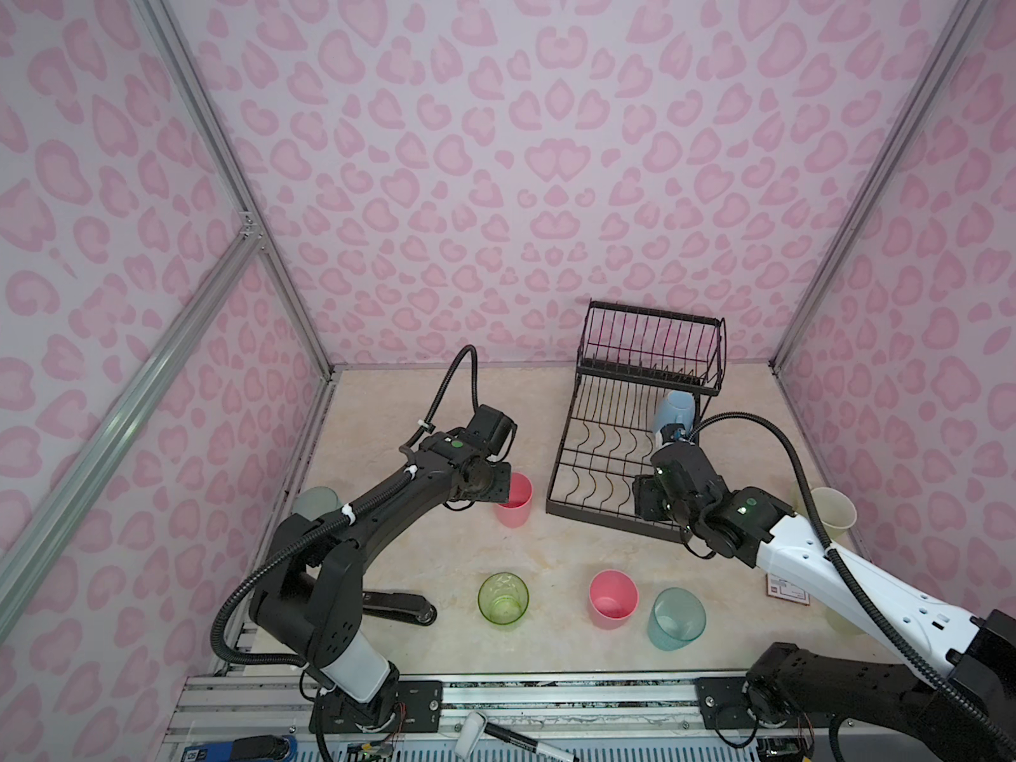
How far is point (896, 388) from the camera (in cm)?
89.3
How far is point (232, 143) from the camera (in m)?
0.85
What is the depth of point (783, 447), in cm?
63.7
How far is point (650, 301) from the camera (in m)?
1.13
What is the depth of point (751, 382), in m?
1.21
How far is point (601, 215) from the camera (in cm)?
97.0
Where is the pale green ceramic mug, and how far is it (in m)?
(837, 512), 0.872 m
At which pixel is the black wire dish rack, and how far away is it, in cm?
(648, 377), 87.0 cm
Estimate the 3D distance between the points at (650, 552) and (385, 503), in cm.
58.2
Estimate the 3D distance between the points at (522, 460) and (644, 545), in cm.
30.9
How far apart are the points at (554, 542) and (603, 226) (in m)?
0.65
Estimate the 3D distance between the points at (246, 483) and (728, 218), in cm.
110.8
